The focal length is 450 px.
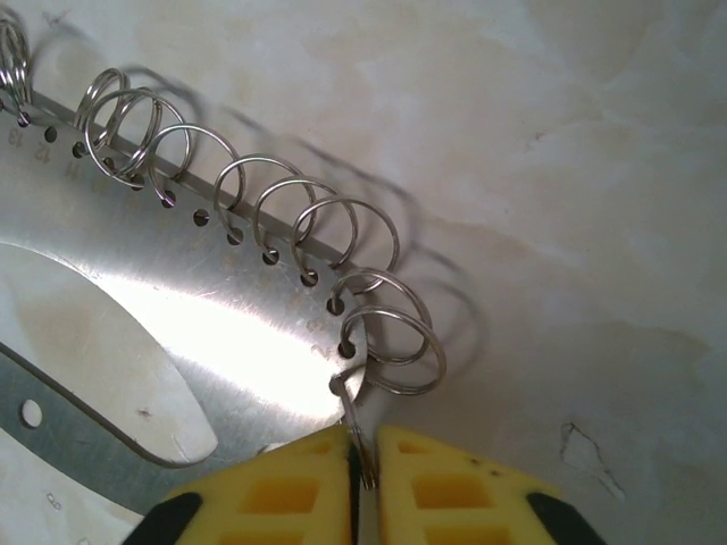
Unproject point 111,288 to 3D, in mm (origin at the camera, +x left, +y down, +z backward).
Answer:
(65, 3, -114)

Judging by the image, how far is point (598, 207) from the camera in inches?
3.47

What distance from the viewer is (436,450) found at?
77 mm

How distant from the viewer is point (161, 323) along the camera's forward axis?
0.362 feet

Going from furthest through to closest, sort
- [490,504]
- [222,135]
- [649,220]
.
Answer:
[222,135] > [649,220] > [490,504]

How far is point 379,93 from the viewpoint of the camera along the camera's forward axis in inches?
3.90

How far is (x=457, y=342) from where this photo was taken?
0.094 meters

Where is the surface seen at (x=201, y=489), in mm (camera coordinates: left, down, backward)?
(24, 31, -65)

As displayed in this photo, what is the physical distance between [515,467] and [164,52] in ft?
0.420

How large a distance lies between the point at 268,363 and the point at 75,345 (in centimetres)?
5.6

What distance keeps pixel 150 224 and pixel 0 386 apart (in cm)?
6.5

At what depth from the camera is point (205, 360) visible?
0.352 feet

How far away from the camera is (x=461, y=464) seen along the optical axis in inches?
2.85

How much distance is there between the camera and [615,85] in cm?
8.8

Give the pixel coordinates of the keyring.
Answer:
(337,385)

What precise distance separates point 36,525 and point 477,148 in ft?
0.483

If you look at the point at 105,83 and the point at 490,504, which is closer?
the point at 490,504

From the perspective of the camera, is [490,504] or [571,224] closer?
[490,504]
